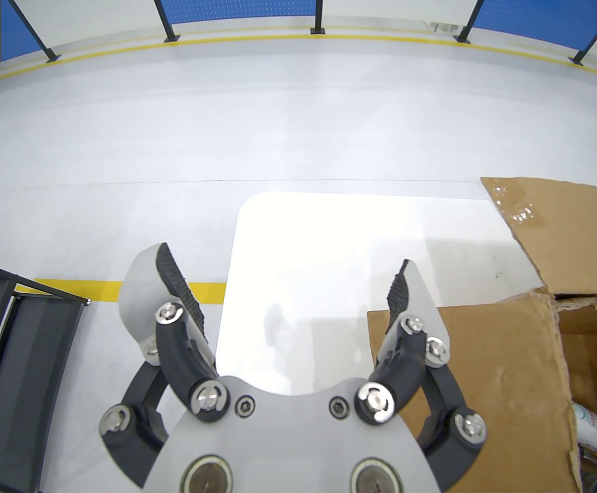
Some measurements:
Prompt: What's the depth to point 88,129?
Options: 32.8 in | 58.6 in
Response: 58.6 in

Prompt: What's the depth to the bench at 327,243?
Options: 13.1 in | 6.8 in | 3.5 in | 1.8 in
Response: 13.1 in

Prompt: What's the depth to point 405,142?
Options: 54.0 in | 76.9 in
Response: 54.0 in

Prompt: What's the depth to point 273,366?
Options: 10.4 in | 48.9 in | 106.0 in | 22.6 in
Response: 10.4 in

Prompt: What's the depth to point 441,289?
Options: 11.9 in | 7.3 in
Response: 11.9 in

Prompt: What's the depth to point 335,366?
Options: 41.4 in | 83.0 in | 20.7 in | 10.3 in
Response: 10.3 in

